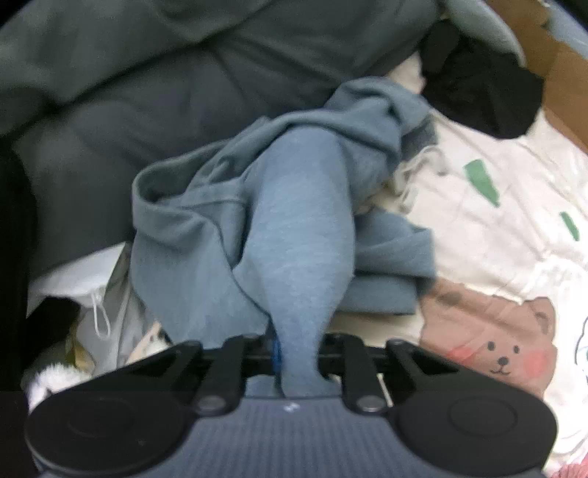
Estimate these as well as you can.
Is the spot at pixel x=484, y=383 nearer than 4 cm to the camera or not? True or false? false
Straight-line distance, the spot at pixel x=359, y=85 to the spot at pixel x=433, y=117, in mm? roughly 134 mm
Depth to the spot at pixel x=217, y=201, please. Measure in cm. roughly 22.8 cm
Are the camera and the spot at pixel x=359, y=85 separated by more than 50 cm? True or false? false
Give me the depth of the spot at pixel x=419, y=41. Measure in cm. roughly 33.0 cm
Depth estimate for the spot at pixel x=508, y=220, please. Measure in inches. roughly 11.0 in
